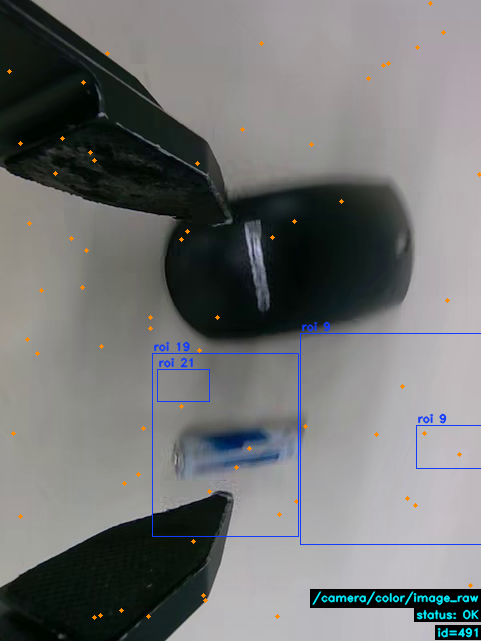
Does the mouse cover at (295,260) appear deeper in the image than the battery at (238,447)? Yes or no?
no
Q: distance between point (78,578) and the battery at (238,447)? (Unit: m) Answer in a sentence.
The Euclidean distance from point (78,578) to the battery at (238,447) measures 0.092 m.
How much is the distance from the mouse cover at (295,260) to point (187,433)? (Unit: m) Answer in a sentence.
Between the mouse cover at (295,260) and point (187,433), the distance is 0.073 m.
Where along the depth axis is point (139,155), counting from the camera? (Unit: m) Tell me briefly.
Measured from the camera, point (139,155) is 0.062 m away.
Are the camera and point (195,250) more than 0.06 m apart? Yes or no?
yes
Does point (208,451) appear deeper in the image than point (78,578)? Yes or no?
yes
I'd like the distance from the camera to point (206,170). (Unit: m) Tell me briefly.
Point (206,170) sits 0.070 m from the camera.
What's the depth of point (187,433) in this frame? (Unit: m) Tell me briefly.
The depth of point (187,433) is 0.145 m.
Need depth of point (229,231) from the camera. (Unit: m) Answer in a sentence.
The distance between the camera and point (229,231) comes out to 0.130 m.
